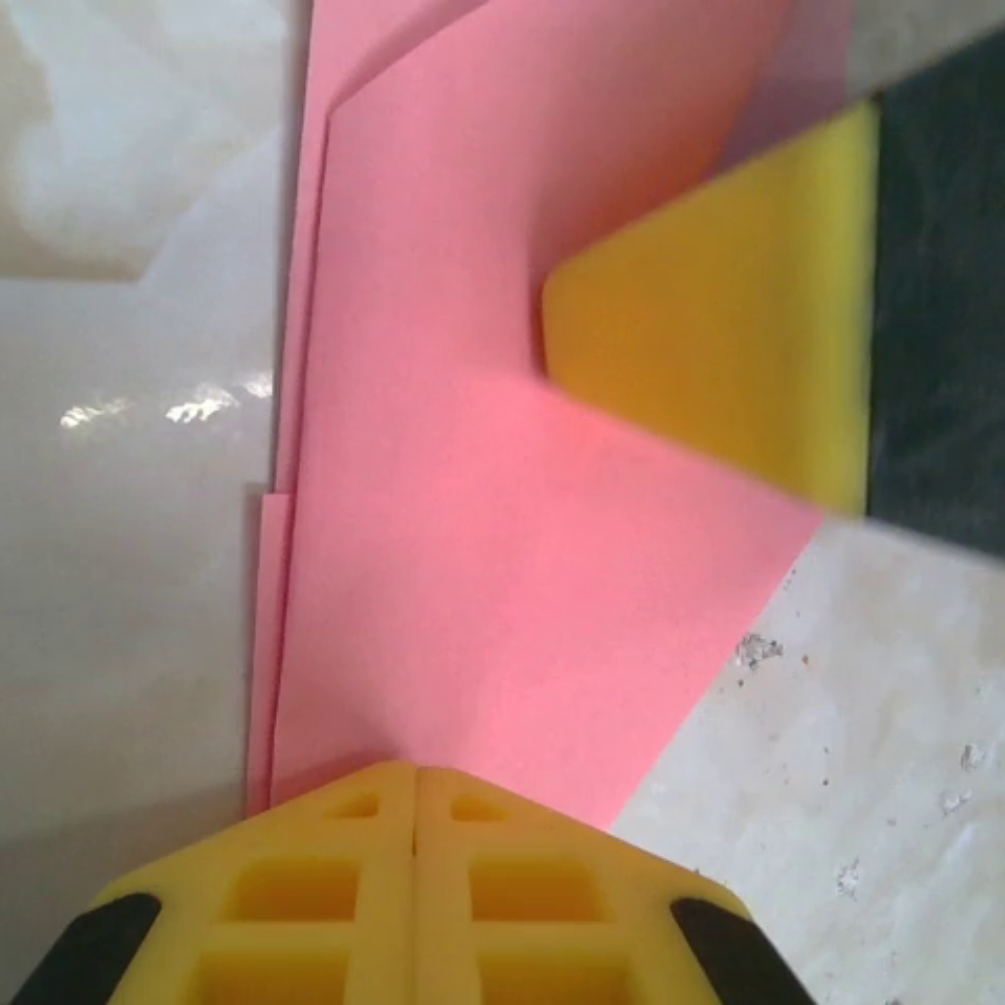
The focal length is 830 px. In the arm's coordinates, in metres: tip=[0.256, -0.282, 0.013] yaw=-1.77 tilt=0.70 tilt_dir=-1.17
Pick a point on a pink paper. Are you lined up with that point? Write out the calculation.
Pink paper: pixel (528, 581)
Going straight down, the gripper lands at: (405, 802)
Gap right in the image ≈ 0.017 m
Gap up in the image ≈ 0.025 m
Image right, in the arm's axes = (cos(yaw), sin(yaw)) = (cos(-1.77), sin(-1.77)) = (-0.198, -0.980)
Image up, in the arm's axes = (-sin(yaw), cos(yaw)) = (0.980, -0.198)
Move = gap right × image right + gap up × image up = 0.017 × (-0.198, -0.980) + 0.025 × (0.980, -0.198) = (0.021, -0.022) m
Target = tip + move = (0.256, -0.282) + (0.021, -0.022) = (0.277, -0.304) m
Distance to move = √(0.021² + (-0.022)²) = 0.030 m
Lined up (within 0.02 m)? 0.030 ≥ 0.02, so no
